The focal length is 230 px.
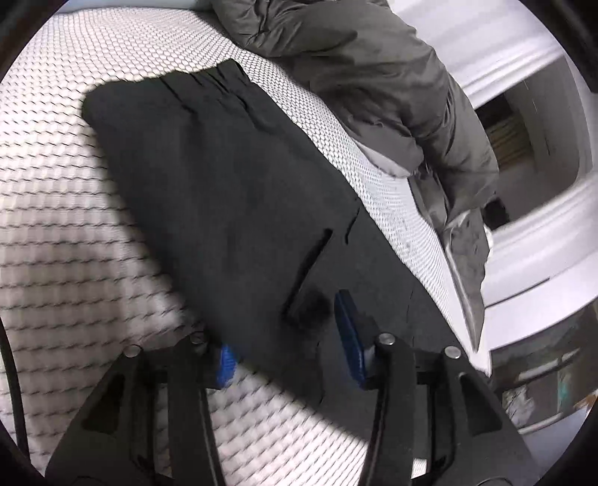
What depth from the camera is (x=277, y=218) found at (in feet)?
0.53

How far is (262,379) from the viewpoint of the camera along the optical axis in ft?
0.35

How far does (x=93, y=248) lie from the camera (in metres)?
0.08

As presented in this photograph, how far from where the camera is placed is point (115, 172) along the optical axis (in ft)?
0.31

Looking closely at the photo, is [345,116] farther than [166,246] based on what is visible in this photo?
Yes

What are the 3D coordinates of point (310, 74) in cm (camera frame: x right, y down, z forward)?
(3.3, -31.2, 37.0)

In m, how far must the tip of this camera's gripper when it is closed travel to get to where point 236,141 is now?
0.12

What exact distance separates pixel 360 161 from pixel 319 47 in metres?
0.24

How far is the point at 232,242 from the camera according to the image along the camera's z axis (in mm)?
130

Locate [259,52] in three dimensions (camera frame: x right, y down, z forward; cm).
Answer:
(-6.2, -33.9, 32.9)

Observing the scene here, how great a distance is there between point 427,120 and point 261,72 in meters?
0.44

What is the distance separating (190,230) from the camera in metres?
0.11

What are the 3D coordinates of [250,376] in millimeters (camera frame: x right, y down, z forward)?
(-22, 73, 104)

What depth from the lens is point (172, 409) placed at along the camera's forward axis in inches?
1.70

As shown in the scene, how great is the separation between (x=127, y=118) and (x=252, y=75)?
0.25 m

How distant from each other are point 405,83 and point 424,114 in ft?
0.46

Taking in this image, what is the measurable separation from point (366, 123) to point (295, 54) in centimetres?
20.6

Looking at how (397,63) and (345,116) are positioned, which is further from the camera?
(345,116)

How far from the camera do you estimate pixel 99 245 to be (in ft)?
0.26

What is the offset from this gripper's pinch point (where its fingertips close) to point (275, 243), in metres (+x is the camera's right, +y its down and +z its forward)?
(-0.011, -0.029, 0.021)

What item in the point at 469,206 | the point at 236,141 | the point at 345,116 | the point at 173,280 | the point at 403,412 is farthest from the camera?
the point at 469,206

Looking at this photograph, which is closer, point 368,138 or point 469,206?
point 368,138

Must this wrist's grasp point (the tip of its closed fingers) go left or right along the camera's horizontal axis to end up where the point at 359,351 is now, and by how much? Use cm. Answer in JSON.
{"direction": "right", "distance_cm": 2.6}

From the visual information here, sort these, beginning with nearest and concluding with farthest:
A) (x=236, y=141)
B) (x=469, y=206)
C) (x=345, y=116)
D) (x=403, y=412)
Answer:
(x=403, y=412) → (x=236, y=141) → (x=345, y=116) → (x=469, y=206)

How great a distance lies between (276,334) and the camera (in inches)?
4.86

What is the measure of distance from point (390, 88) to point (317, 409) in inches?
19.63

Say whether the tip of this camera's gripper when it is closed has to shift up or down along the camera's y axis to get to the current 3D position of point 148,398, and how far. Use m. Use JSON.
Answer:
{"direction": "down", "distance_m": 0.020}
